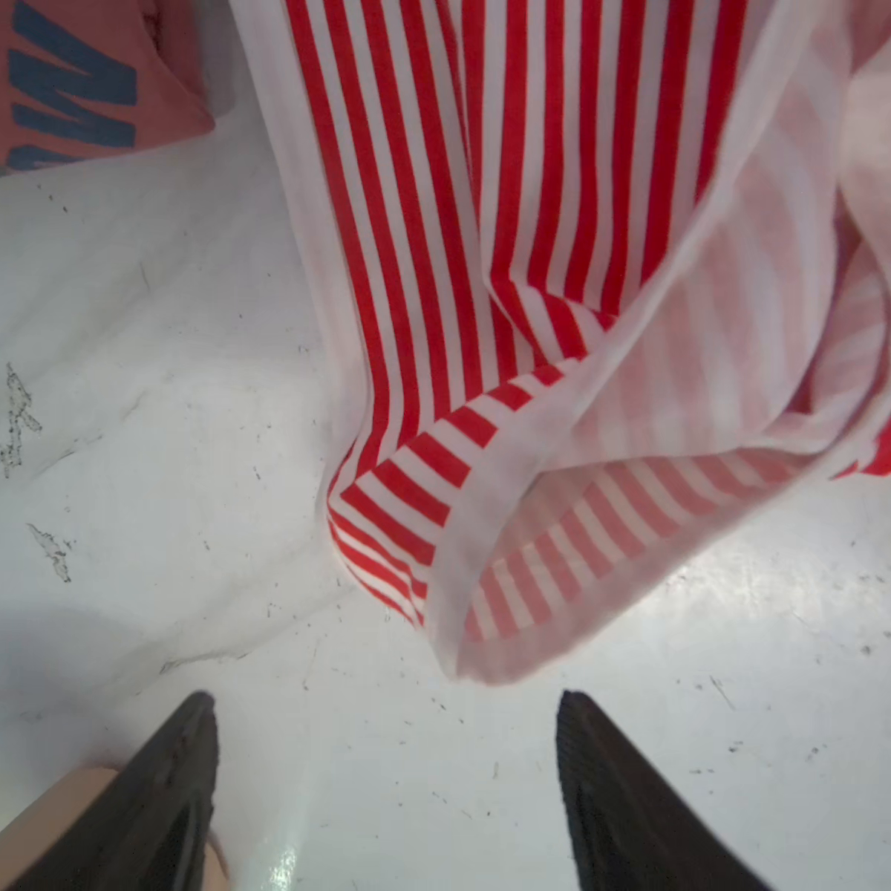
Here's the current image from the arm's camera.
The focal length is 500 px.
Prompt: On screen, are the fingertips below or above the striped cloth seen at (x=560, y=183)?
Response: Below.

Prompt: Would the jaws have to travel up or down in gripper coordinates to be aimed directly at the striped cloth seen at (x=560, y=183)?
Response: Up.

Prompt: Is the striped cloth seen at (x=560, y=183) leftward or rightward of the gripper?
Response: Right.

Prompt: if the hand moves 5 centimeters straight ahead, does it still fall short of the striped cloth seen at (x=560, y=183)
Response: Yes.

